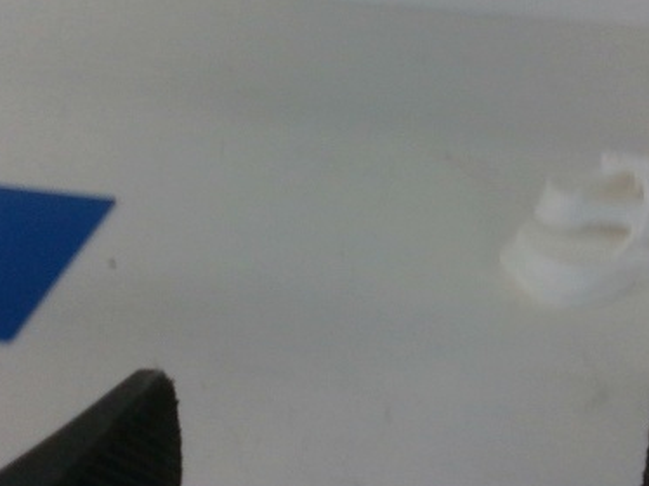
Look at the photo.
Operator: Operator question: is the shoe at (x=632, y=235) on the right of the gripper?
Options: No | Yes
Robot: Yes
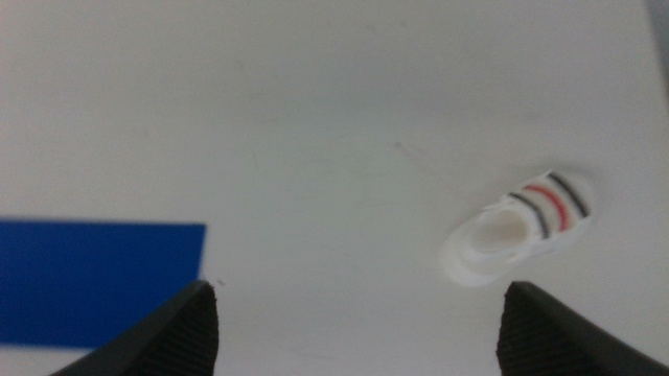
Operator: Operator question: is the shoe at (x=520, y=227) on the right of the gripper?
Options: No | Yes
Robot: Yes
